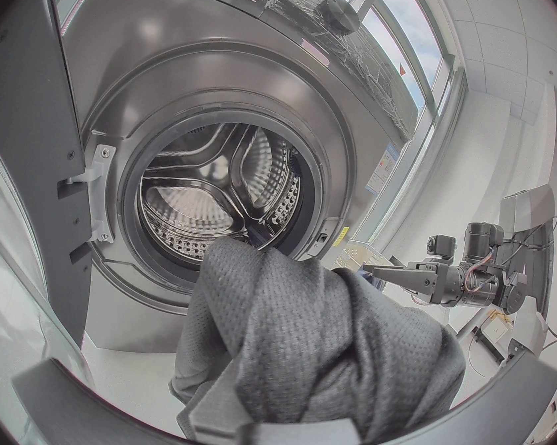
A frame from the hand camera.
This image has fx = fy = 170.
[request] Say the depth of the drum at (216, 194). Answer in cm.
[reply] 50.7 centimetres.
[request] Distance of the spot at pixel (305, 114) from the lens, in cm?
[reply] 20.9 centimetres.
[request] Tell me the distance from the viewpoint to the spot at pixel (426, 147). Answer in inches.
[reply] 59.4 inches.
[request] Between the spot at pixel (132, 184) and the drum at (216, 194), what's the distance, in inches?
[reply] 13.7 inches.
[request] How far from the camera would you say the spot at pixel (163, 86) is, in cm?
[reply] 12.7 centimetres.
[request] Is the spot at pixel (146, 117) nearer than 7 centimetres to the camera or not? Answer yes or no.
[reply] No.
